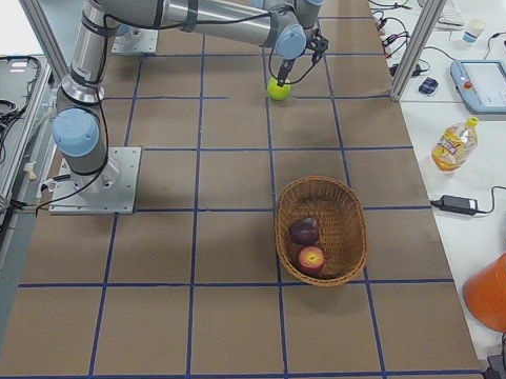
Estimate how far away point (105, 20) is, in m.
0.92
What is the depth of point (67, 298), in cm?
104.4
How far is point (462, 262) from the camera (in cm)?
117.1
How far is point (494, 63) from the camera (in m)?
1.58
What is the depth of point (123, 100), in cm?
140.9
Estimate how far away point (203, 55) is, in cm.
153.9
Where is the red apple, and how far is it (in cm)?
(311, 259), 100.9 cm
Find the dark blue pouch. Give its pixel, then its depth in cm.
(429, 85), 152.1 cm
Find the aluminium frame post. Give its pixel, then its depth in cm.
(427, 28), 117.4 cm
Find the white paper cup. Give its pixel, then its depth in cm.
(476, 27), 163.8 cm
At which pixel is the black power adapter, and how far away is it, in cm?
(461, 205), 125.6 cm
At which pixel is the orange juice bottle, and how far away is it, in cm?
(458, 141), 125.9 cm
